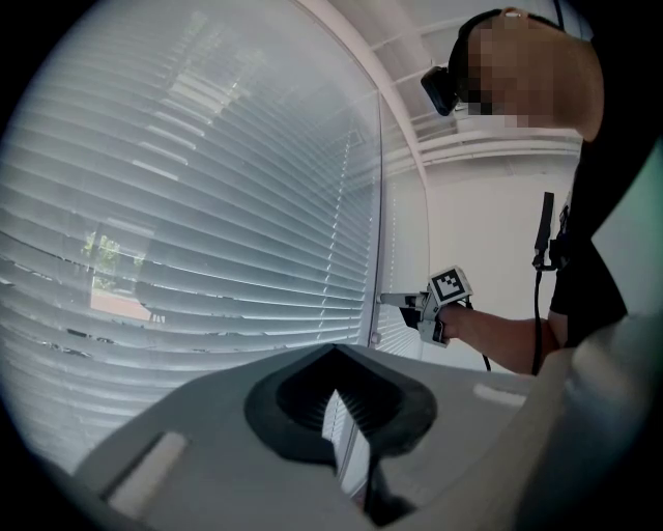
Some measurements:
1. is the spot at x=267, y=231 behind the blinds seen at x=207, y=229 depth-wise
yes
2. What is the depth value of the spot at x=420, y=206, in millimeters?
Along the camera's viewing axis, the spot at x=420, y=206 is 1087 millimeters out.
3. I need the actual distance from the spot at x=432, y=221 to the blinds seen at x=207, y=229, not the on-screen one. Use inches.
A straight line from the spot at x=432, y=221 to the blinds seen at x=207, y=229 would be 70 inches long.
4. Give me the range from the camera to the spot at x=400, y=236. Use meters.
The distance from the camera to the spot at x=400, y=236 is 0.65 meters.
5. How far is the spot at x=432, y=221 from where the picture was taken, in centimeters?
The range from the camera to the spot at x=432, y=221 is 144 centimeters.
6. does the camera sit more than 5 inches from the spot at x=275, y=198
yes
